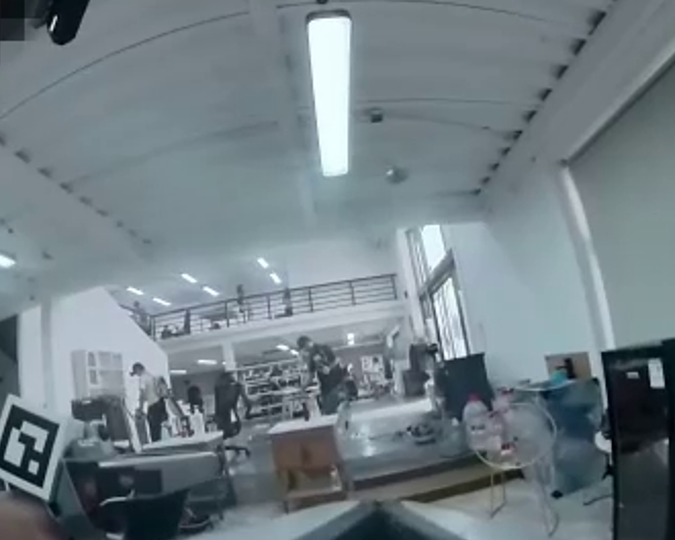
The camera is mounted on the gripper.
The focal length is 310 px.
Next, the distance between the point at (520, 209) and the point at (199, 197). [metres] Best guess: 3.14 m.
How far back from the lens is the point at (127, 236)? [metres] Looks like 3.15 m.
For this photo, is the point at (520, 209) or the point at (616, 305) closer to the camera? The point at (616, 305) is nearer the lens.
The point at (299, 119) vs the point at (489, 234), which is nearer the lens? The point at (299, 119).
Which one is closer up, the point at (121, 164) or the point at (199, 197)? It looks like the point at (121, 164) is nearer.
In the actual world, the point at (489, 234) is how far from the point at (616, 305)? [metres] 1.89 m or so.
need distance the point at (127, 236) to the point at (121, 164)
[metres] ~1.15 m
